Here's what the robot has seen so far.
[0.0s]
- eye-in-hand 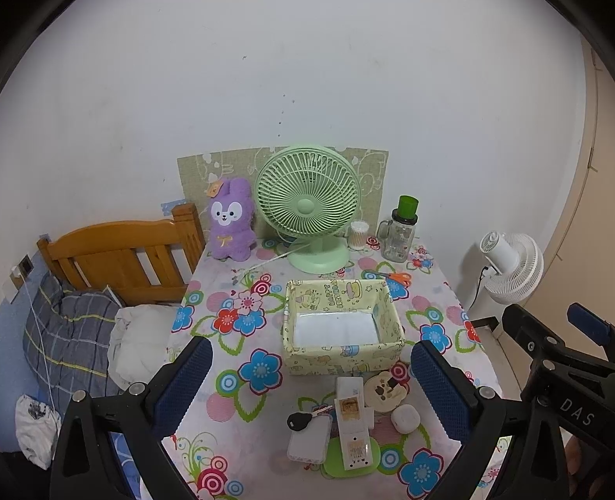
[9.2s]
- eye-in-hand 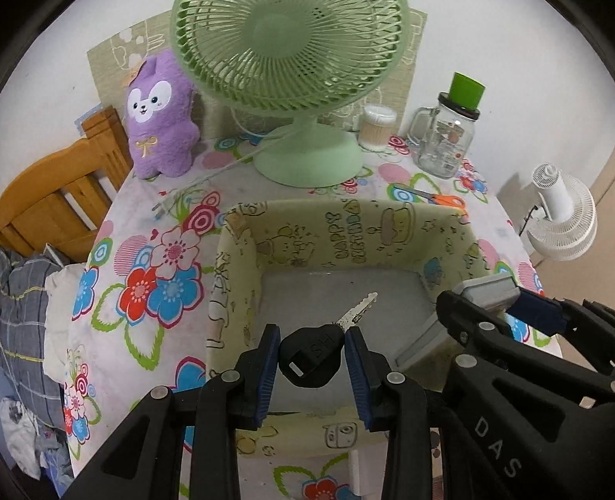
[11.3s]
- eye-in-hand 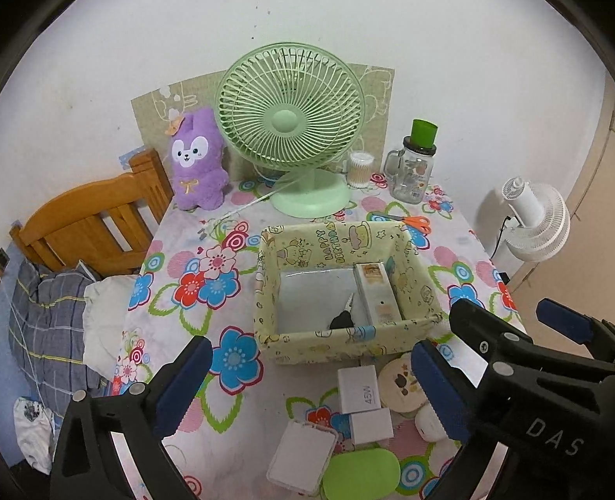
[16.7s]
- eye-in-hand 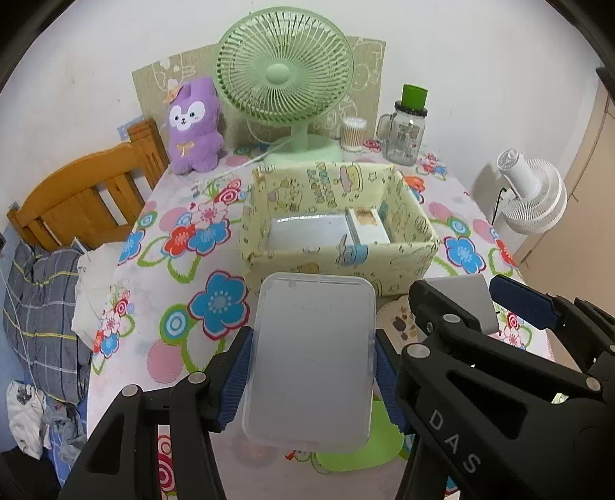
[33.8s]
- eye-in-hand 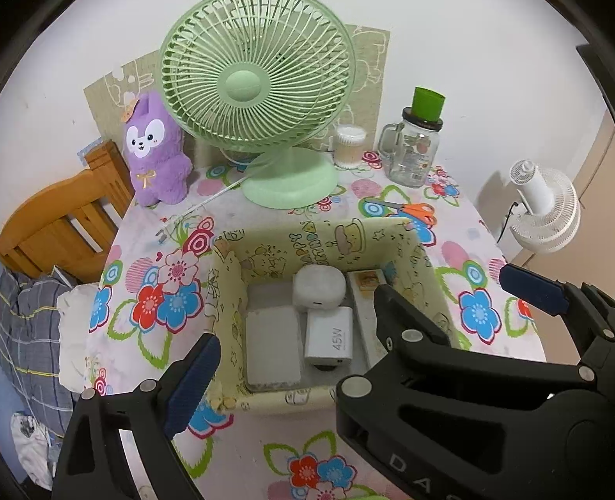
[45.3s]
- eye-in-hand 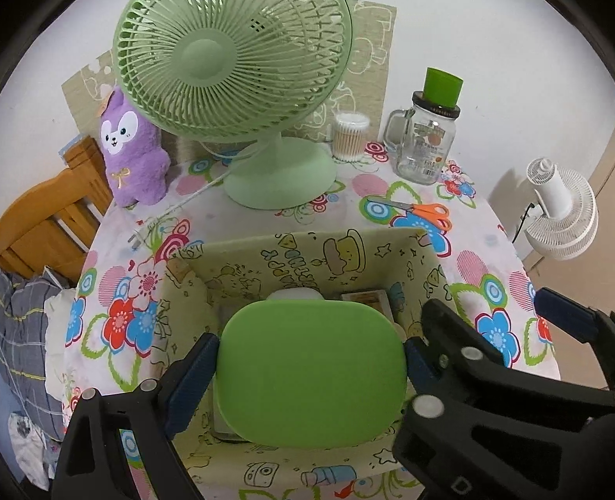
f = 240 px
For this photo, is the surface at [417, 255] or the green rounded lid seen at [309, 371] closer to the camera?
The green rounded lid seen at [309, 371].
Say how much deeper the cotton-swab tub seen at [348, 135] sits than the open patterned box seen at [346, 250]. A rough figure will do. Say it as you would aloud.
Seventeen centimetres.
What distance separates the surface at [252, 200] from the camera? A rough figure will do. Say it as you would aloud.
Thirty-two centimetres.
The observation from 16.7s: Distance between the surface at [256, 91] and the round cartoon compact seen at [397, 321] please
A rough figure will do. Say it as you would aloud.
Thirty-seven centimetres.
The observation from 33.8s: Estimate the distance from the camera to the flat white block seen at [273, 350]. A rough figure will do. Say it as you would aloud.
Twenty-one centimetres.
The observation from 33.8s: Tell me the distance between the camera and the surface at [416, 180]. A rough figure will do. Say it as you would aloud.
Forty centimetres.
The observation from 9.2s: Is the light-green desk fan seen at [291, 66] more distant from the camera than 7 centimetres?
Yes.
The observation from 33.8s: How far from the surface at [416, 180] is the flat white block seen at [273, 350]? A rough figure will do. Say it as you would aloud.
Thirty-seven centimetres.
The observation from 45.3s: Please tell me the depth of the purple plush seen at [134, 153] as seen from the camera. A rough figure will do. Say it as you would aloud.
Twenty-eight centimetres.
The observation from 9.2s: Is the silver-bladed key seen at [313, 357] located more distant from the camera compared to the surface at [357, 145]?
No.
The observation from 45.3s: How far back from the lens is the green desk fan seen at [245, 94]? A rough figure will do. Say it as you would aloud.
Sixteen centimetres.
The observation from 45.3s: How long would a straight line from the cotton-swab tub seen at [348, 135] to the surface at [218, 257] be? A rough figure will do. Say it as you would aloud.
Twenty-nine centimetres.
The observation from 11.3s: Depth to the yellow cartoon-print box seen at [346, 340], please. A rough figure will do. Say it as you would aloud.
Twenty-one centimetres.
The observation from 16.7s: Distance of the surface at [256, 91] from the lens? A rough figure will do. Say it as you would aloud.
Thirty centimetres.
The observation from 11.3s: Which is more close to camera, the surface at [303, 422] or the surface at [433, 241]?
The surface at [303, 422].
